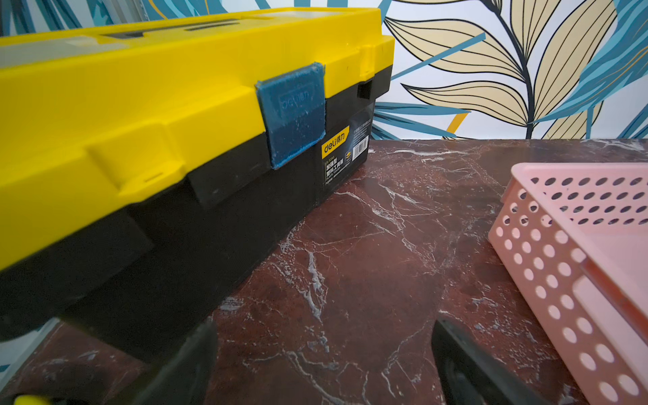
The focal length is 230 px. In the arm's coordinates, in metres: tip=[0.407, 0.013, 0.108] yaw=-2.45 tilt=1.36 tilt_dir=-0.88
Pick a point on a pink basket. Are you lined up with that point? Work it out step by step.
Pink basket: at (568, 235)
Where the gripper would land if lowered straight down: (323, 396)
Error right in the image ~ 0.158 m
Error up in the image ~ 0.057 m
Image right, in the arm's axes = (cos(yaw), sin(yaw)) = (cos(-2.45), sin(-2.45)) = (-0.770, -0.638)
Image up, in the arm's axes = (-sin(yaw), cos(yaw)) = (0.638, -0.770)
Move = error right * image right + error up * image up = 0.158 * (-0.770, -0.638) + 0.057 * (0.638, -0.770) = (-0.085, -0.145) m
New position = tip + move = (0.407, 0.013) + (-0.085, -0.145) = (0.322, -0.132) m
Distance to move = sqrt((-0.085)**2 + (-0.145)**2) = 0.168 m
Lined up (within 0.02 m)? 0.168 >= 0.02, so no
